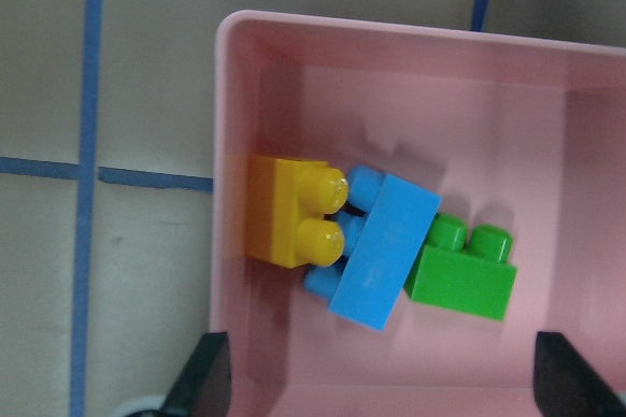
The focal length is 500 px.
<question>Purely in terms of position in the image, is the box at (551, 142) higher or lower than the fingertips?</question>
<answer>Higher.</answer>
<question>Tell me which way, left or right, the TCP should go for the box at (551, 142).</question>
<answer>Right.</answer>
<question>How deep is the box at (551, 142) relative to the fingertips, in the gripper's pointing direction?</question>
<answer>195 millimeters.</answer>
